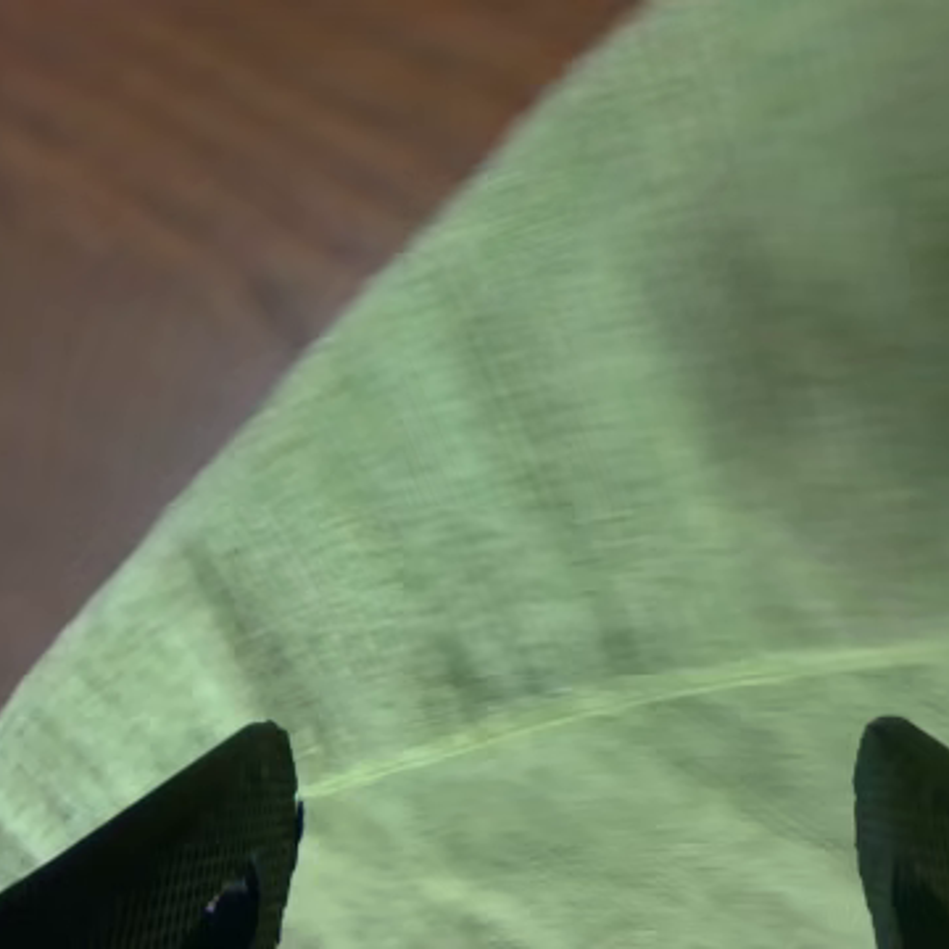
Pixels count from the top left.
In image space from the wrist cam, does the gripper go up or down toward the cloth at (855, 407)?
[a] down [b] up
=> b
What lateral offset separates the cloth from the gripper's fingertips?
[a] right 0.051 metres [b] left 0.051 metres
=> a
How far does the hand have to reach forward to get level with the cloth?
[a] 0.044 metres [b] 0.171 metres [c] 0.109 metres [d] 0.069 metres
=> d
